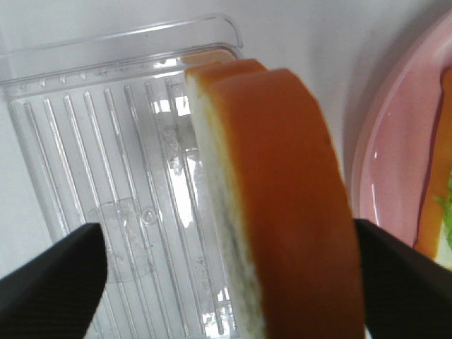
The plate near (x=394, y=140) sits 12.5 cm from the gripper's fingertips.
